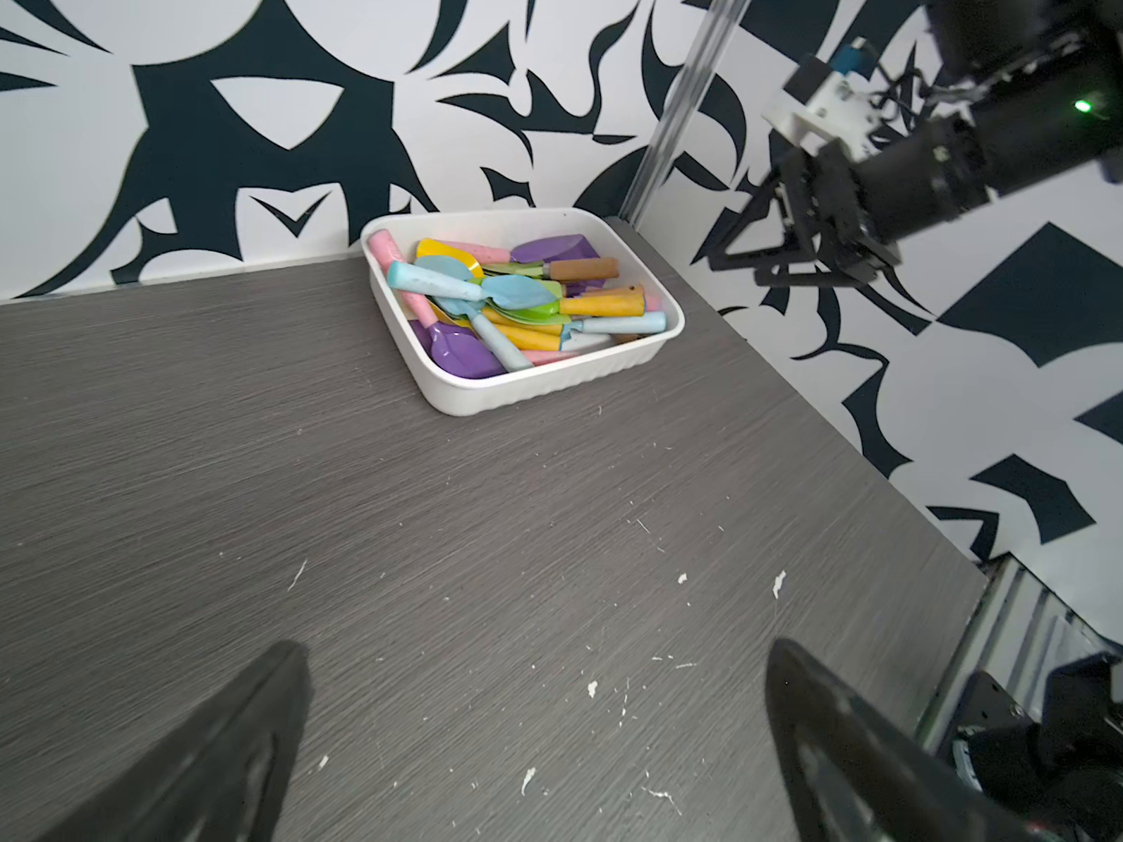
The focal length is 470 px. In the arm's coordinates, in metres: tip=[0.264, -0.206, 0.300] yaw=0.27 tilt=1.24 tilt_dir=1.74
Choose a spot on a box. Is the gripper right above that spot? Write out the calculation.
Box: pixel (532, 384)
Where the gripper would land: (399, 810)
Gap right in the picture ~ 0.074 m
Gap up in the picture ~ 0.320 m
Picture right, in the arm's axes = (cos(yaw), sin(yaw)) = (cos(0.27), sin(0.27)) = (0.964, 0.267)
Picture up, in the arm's axes = (-sin(yaw), cos(yaw)) = (-0.267, 0.964)
Move = gap right * picture right + gap up * picture up = 0.074 * (0.964, 0.267) + 0.320 * (-0.267, 0.964) = (-0.014, 0.328) m
Target = tip + move = (0.264, -0.206) + (-0.014, 0.328) = (0.250, 0.122) m
Distance to move = sqrt((-0.014)**2 + 0.328**2) = 0.328 m
Lined up (within 0.02 m)? 0.328 >= 0.02, so no
